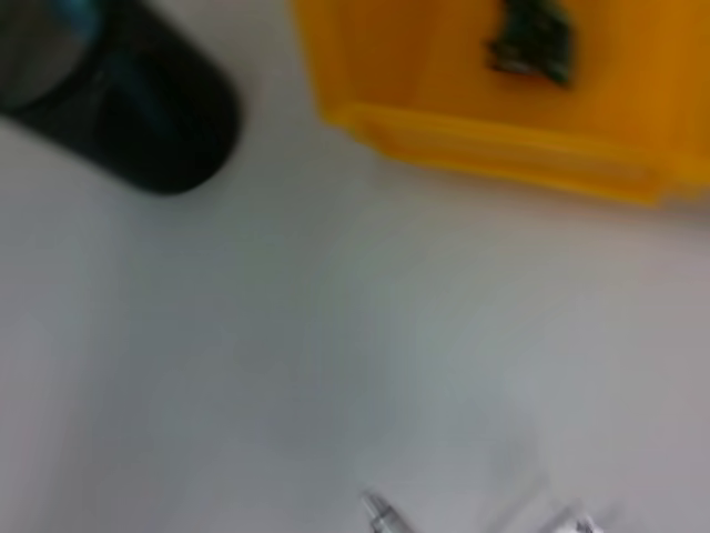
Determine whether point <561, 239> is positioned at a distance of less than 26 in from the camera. Yes
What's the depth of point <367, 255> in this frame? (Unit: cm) 30.4 cm
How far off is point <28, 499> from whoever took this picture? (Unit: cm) 32.5 cm
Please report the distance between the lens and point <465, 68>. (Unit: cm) 30.6 cm
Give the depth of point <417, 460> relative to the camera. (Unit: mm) 278 mm
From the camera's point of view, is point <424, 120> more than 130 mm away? Yes
